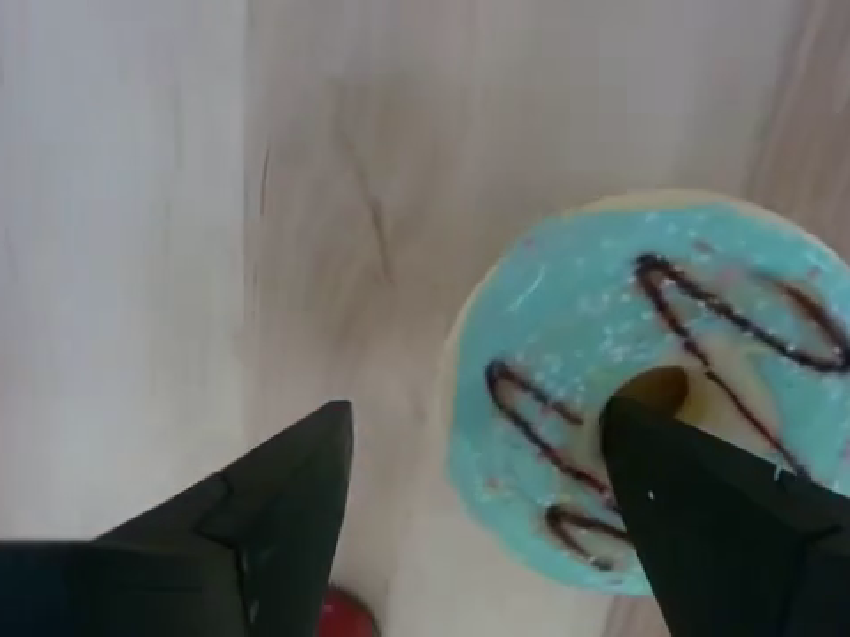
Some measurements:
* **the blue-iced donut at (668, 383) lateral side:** right
